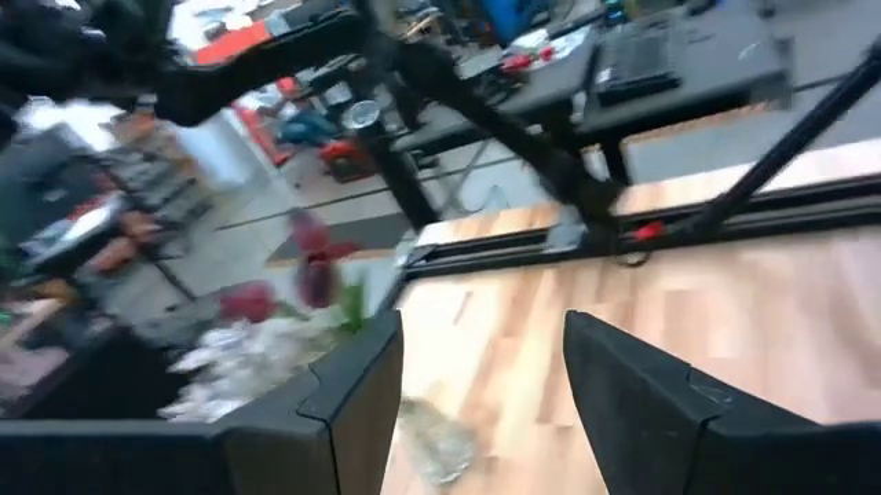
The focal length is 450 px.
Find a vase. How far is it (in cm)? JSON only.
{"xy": [438, 440], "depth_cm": 48.3}
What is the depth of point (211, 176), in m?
5.715
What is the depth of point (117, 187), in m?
2.841
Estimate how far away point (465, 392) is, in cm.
58.6
